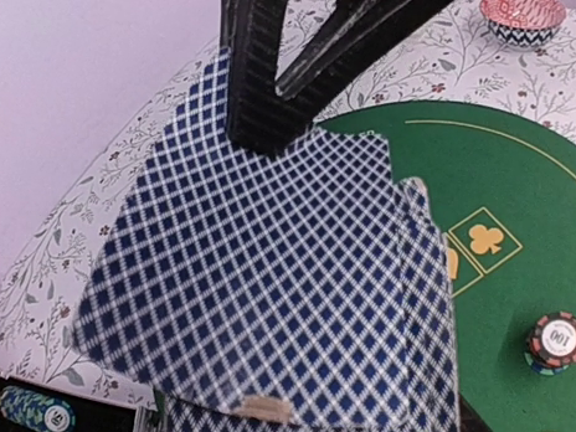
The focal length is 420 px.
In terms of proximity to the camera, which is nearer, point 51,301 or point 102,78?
point 51,301

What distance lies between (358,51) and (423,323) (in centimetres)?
6.8

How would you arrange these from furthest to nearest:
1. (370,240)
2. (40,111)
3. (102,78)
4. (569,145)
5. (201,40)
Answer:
1. (201,40)
2. (102,78)
3. (40,111)
4. (569,145)
5. (370,240)

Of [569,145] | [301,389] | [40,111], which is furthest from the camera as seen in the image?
[40,111]

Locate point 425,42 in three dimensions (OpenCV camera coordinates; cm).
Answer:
(19.0, -24.3, 53.6)

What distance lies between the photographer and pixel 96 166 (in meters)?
0.603

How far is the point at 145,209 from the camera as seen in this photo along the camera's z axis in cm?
7.9

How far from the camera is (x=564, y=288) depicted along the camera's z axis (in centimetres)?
29.1

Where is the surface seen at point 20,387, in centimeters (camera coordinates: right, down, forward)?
(-28.7, 18.5, 36.8)

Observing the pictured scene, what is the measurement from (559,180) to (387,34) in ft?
1.121

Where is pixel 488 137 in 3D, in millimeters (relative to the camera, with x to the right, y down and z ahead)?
(211, -82, 405)

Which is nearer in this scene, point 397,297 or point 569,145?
point 397,297

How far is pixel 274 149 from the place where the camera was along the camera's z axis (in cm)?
10.5

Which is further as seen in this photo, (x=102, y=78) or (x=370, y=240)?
(x=102, y=78)

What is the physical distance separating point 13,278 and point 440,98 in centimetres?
62.5

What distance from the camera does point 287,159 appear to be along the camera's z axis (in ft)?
0.343

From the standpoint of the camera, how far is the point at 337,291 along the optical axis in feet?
0.265

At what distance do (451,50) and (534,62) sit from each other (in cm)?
11.5

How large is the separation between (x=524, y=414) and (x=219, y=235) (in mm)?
286

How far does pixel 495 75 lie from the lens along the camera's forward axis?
1.500 feet

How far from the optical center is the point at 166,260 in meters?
0.075

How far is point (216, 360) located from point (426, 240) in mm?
50

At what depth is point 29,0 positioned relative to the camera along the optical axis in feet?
1.473
